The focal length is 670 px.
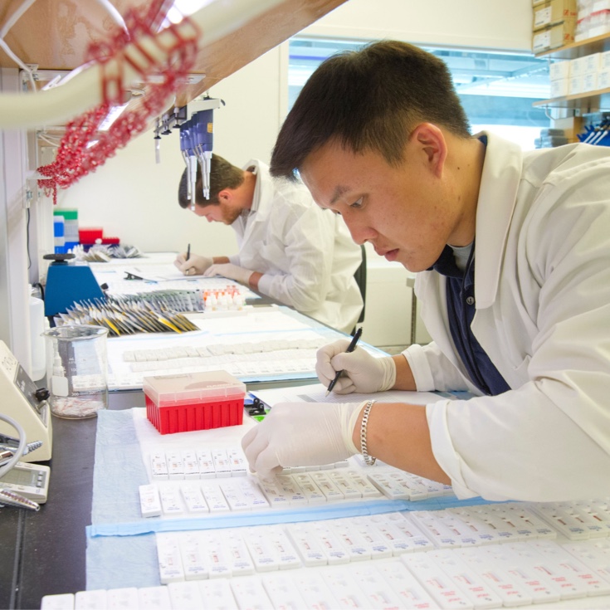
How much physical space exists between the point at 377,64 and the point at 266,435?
63 cm

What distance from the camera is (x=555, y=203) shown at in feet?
3.54

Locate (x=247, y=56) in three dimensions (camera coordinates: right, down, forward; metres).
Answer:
(-0.12, -0.51, 1.38)

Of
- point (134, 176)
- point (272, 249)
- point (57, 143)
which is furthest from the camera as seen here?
point (134, 176)

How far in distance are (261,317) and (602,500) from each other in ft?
5.45

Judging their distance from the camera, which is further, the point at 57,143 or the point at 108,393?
the point at 57,143

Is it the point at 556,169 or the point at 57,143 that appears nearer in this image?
the point at 556,169

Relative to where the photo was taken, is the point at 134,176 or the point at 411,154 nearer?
the point at 411,154

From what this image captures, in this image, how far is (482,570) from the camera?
828 mm

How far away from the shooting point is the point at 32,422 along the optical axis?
1.13 m

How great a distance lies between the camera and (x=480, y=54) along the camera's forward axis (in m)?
5.29

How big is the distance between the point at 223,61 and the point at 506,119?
457 centimetres

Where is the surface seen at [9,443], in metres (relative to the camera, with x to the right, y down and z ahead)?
(-0.49, 0.23, 1.12)

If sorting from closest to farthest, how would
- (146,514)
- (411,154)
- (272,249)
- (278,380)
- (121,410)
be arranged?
1. (146,514)
2. (411,154)
3. (121,410)
4. (278,380)
5. (272,249)

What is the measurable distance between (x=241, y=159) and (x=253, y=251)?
5.08 feet

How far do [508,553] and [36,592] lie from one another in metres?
0.58

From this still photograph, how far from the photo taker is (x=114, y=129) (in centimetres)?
57

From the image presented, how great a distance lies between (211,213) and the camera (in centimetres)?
365

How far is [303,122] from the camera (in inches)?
44.1

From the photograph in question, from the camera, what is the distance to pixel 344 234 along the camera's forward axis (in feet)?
11.1

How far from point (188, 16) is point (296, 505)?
73 centimetres

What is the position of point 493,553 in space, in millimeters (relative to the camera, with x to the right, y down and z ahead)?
(245, 323, 869)

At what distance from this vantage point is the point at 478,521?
3.14 feet
